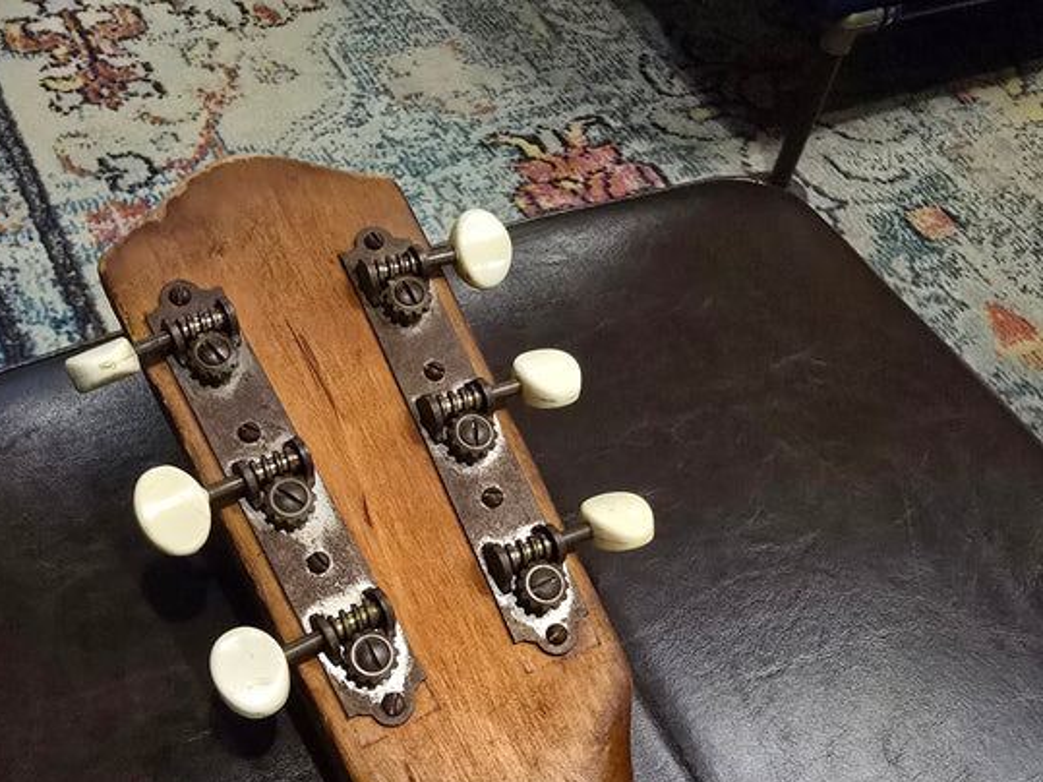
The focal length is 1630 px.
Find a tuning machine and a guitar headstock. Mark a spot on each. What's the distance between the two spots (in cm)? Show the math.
Tuning machine: pixel (327, 637), depth: about 31.8 cm
Guitar headstock: pixel (357, 450), depth: about 33.5 cm
Gap across the image: about 3.8 cm
Depth gap = 33.5 - 31.8 = 1.7 cm
Total distance = sqrt(gap across the image^2 + depth gap^2) = sqrt(3.8^2 + 1.7^2) = 4.2 cm
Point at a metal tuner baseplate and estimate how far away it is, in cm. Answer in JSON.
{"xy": [279, 492], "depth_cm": 32.4}
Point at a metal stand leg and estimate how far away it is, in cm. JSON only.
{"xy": [823, 88], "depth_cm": 55.5}
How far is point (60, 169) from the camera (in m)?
0.627
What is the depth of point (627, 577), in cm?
38.3
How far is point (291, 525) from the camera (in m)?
0.325
